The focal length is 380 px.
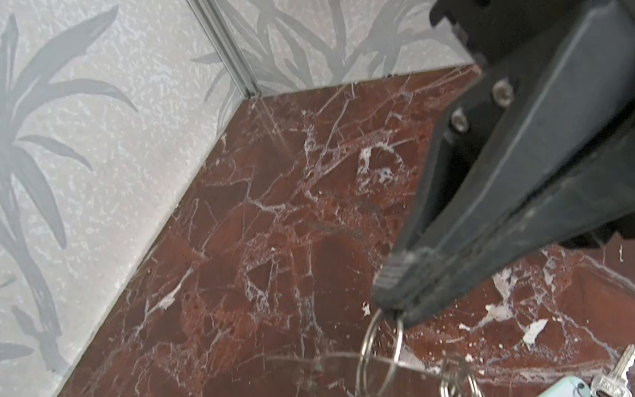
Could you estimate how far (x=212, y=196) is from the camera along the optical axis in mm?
647

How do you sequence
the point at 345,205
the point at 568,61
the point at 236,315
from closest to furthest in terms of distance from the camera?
the point at 568,61, the point at 236,315, the point at 345,205

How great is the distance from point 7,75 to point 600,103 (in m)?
0.639

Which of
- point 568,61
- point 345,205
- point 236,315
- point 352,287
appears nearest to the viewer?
point 568,61

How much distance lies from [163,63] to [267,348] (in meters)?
0.529

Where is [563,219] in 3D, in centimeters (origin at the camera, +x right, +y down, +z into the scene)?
(5.7, 0.5, 8.8)

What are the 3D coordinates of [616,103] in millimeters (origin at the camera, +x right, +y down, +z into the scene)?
(68, -20, 87)

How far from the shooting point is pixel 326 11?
0.716 meters

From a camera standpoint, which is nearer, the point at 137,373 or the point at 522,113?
the point at 522,113

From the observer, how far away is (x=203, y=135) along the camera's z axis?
2.556 ft

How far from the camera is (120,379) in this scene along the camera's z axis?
475mm

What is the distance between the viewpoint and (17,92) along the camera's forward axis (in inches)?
20.46

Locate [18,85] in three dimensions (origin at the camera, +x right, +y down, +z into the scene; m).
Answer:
(-0.390, -0.136, 0.522)

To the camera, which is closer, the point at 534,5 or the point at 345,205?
the point at 534,5

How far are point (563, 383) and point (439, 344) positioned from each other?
0.101 meters

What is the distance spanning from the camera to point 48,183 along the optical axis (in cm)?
54.4

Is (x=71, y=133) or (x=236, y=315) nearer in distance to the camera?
(x=236, y=315)

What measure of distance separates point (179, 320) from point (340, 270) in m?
0.225

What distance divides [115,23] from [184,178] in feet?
0.823

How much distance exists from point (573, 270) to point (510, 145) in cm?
33.0

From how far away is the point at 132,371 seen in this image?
474 mm

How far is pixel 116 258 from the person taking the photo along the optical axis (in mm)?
620

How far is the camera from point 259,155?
0.671 m
